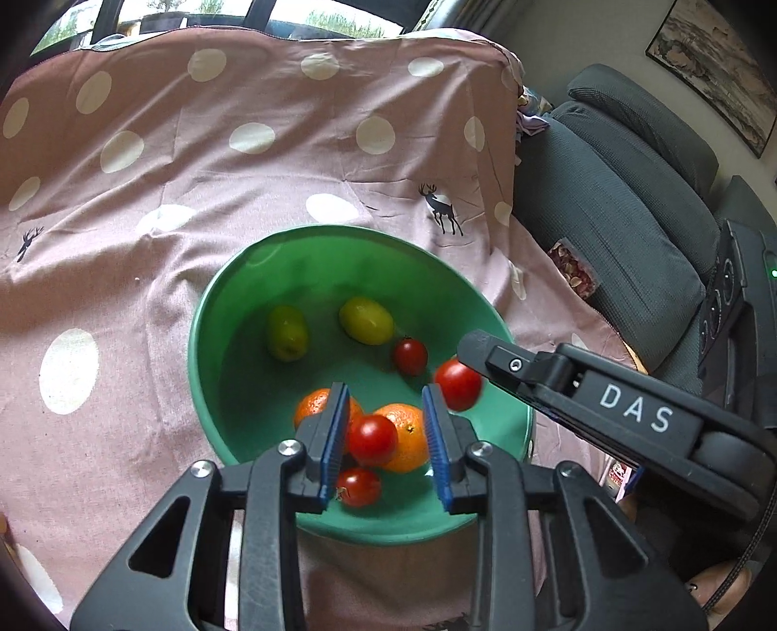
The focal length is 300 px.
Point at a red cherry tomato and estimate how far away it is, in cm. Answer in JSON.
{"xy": [460, 384], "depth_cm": 15.2}
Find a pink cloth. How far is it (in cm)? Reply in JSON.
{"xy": [387, 112], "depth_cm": 40.8}
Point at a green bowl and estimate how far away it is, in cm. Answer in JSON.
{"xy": [246, 395], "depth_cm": 16.8}
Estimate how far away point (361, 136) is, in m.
0.41
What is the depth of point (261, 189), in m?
0.31
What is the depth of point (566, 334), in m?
0.45
